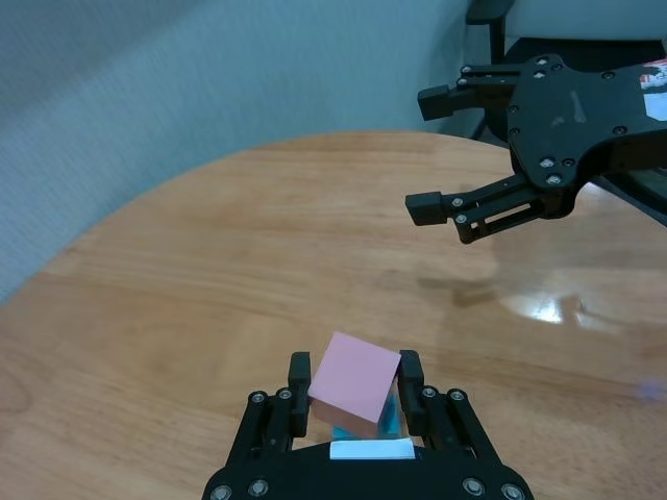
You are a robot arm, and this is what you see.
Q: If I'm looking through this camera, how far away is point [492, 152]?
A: Approximately 369 mm
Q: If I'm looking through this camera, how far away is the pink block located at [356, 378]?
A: Approximately 164 mm
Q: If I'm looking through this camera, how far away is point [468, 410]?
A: Approximately 136 mm
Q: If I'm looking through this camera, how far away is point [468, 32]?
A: Approximately 1162 mm
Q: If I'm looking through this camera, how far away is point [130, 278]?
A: Approximately 364 mm
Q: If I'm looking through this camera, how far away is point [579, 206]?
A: Approximately 311 mm
